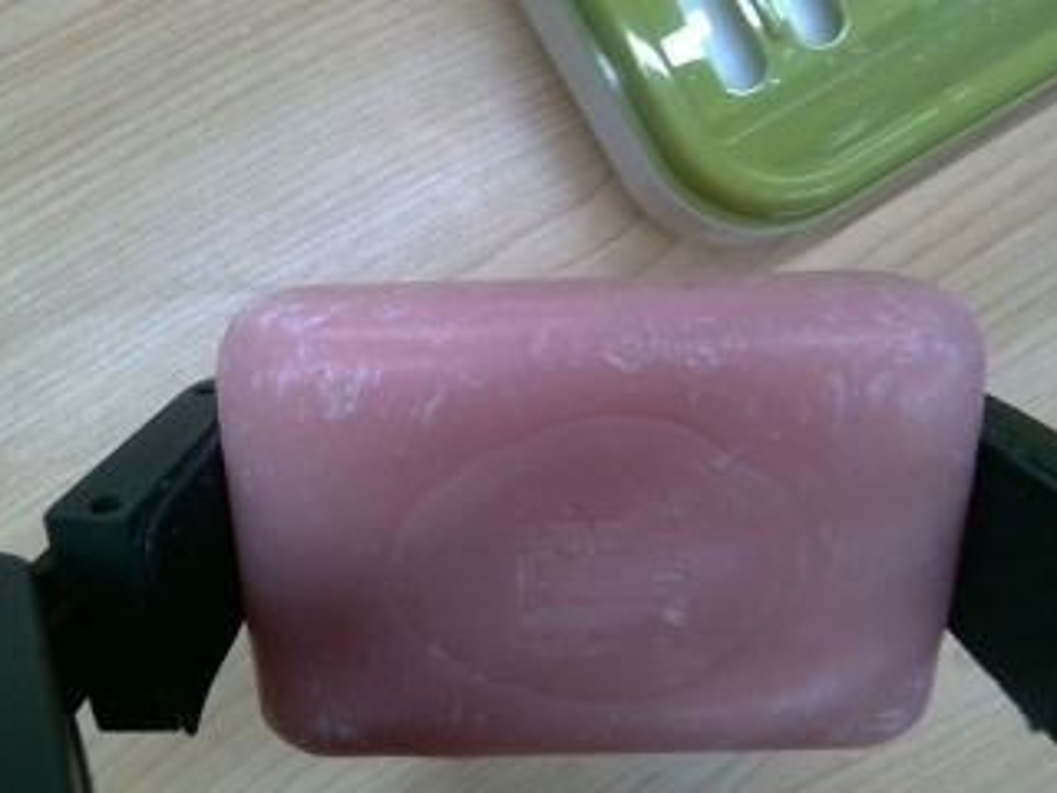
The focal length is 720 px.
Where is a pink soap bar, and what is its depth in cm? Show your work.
Pixel: (602, 487)
Edges: (236, 526), (962, 506)
Size in the image = sqrt((962 - 236)^2 + (526 - 506)^2) = 726 px
Actual size: about 7.6 cm
Distance from the camera = focal length * actual size / size in the image = 720 * 7.6 / 726 = 7.5 cm
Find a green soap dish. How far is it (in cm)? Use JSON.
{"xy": [761, 104], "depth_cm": 12.4}
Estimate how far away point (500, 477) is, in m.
0.071
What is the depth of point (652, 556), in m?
0.073
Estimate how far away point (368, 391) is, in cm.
6.9
